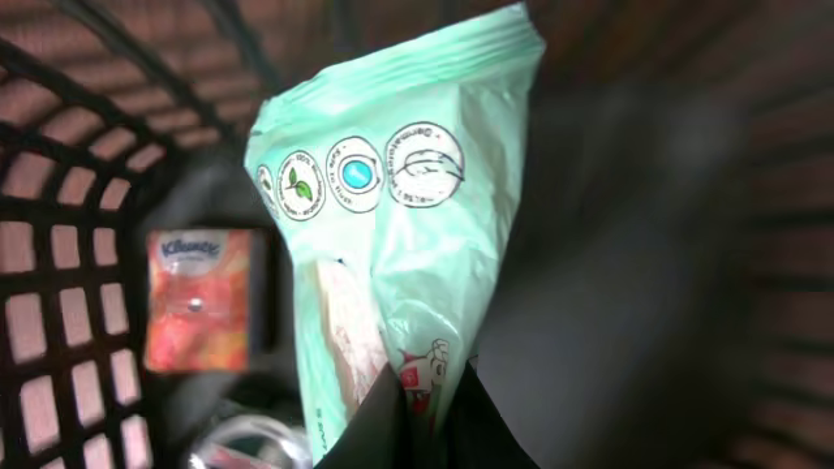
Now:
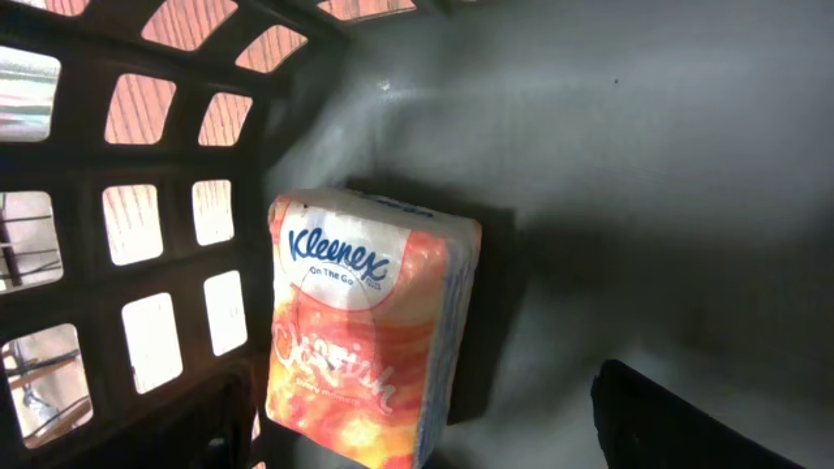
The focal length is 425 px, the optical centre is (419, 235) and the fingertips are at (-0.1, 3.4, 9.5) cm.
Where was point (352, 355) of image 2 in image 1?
[205, 296]
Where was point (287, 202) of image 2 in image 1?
[157, 230]
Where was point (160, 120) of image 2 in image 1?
[83, 192]
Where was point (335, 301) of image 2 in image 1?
[191, 272]
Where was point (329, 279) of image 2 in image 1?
[187, 261]
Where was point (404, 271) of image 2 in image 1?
[228, 248]
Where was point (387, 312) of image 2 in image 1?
[221, 270]
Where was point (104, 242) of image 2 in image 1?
[53, 254]
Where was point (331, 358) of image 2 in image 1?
[191, 305]
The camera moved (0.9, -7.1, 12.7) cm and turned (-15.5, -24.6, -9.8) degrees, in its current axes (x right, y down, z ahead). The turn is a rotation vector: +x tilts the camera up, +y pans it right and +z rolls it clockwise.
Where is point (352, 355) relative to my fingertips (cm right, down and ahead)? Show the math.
In image 1: (205, 296)
Lens distortion: small
Without the rotation = (205, 296) rotated by (15.5, 24.6, 9.8) degrees = (406, 160)
Parallax in y = 160 - 355 = -195 px
Pixels from centre = 160 - 235 = -75 px
Depth = (focal length * move down - pixels from centre * move ahead) / parallax = (425 * (-7.1) - (-75) * 12.7) / (-195) = (-3017.5 - (-952.5)) / (-195) = -2065 / (-195) = 10.6 cm
Right of the camera = (x - centre x) * depth / focal length = (352 - 419) * 10.6 / 425 = -1.7 cm
Down from the camera = (y - centre y) * depth / focal length = (355 - 235) * 10.6 / 425 = 3.0 cm
From the fingertips = (right, down, depth) - fingertips = (-1.7, 3.0, 10.6) - (-0.1, 3.4, 9.5) = (-1.6, -0.4, 1.1) cm
Between the fingers? maybe
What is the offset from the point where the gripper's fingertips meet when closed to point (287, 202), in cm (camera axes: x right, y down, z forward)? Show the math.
In image 1: (157, 230)
Lens distortion: small
Without the rotation = (157, 230) rotated by (15.5, 24.6, 9.8) degrees = (373, 94)
Parallax in y = 94 - 202 = -108 px
Pixels from centre = 94 - 235 = -141 px
Depth = (focal length * move down - pixels from centre * move ahead) / parallax = (425 * (-7.1) - (-141) * 12.7) / (-108) = (-3017.5 - (-1790.7)) / (-108) = -1226.8 / (-108) = 11.4 cm
Right of the camera = (x - centre x) * depth / focal length = (287 - 419) * 11.4 / 425 = -3.5 cm
Down from the camera = (y - centre y) * depth / focal length = (202 - 235) * 11.4 / 425 = -0.9 cm
From the fingertips = (right, down, depth) - fingertips = (-3.5, -0.9, 11.4) - (-0.1, 3.4, 9.5) = (-3.4, -4.3, 1.9) cm
Between the fingers? no
